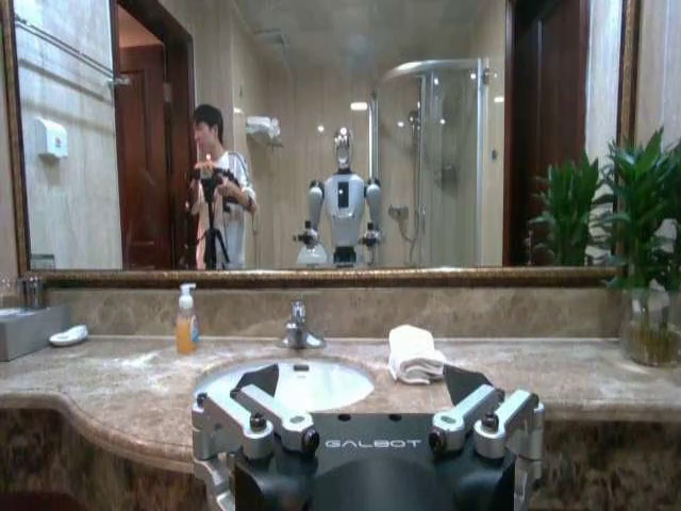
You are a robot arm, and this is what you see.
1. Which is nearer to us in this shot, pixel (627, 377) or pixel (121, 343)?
Pixel (627, 377)
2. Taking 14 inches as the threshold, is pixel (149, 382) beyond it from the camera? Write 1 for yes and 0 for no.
1
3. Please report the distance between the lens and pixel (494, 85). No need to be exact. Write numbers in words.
Ninety-three inches
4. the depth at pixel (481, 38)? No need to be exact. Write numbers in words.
One hundred inches
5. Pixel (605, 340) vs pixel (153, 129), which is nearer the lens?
Pixel (605, 340)
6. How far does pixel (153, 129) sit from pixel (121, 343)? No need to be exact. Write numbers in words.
Sixty-five inches
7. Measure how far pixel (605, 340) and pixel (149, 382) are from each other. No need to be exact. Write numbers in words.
Fifty-one inches
